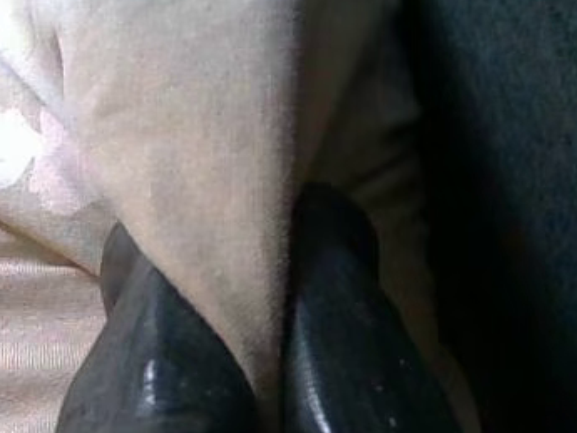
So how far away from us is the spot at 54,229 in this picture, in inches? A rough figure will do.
Looks like 4 inches.
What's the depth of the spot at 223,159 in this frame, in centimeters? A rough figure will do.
Maybe 7 centimeters.
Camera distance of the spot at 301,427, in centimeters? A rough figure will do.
Approximately 6 centimeters.
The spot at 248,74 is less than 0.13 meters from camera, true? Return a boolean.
True
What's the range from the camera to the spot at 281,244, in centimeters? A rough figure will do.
I'd estimate 6 centimeters.
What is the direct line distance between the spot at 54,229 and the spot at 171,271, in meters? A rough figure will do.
0.04 meters
